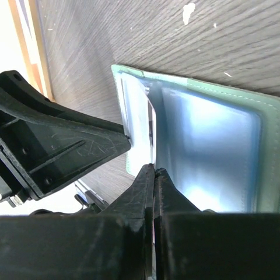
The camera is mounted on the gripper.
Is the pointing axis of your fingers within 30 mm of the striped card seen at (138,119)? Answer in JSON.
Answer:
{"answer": true}
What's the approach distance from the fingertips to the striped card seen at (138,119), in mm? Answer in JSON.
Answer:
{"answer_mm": 52}
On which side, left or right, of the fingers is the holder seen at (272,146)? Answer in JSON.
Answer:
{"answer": "right"}
